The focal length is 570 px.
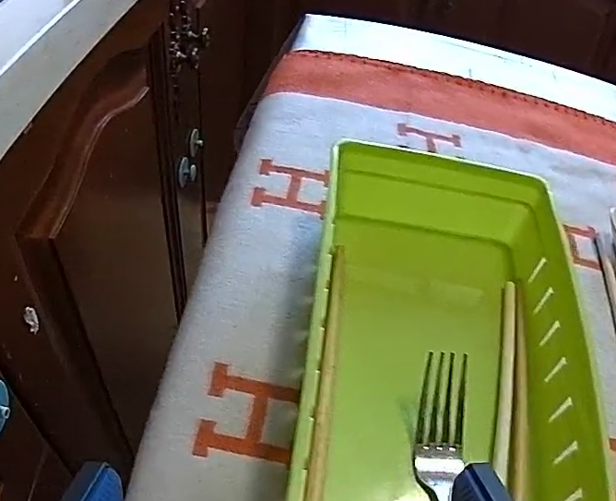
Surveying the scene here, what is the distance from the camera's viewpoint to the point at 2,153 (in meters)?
0.241

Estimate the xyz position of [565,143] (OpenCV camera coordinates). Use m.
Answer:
(0.203, -0.089, 0.413)

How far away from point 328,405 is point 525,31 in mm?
914

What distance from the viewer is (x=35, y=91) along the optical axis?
0.868ft

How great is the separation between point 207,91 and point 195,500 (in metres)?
0.631

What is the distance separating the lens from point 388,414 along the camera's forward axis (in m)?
0.235

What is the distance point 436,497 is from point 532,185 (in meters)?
0.174

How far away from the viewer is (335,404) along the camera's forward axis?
0.235 meters

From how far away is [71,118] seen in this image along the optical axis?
35.9cm

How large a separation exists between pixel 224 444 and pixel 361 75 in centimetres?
32.3

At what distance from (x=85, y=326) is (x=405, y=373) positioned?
0.294m

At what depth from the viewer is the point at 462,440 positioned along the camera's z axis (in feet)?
0.738

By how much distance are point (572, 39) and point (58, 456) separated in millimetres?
1016

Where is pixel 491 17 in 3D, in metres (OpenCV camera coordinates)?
(0.323, -0.418, 0.907)

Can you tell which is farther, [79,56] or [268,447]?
[79,56]

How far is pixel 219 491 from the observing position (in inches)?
8.03

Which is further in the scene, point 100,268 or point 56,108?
point 100,268

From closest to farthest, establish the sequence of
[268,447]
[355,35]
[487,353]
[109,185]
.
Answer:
[268,447] → [487,353] → [109,185] → [355,35]

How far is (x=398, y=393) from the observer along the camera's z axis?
0.796 ft

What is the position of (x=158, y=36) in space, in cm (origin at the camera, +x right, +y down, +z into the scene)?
(-14.1, -21.1, 51.0)

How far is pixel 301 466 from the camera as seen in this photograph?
0.169 m

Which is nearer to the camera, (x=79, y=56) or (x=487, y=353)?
(x=487, y=353)

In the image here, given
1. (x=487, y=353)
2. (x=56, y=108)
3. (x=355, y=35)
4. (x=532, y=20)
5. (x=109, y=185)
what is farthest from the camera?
(x=532, y=20)
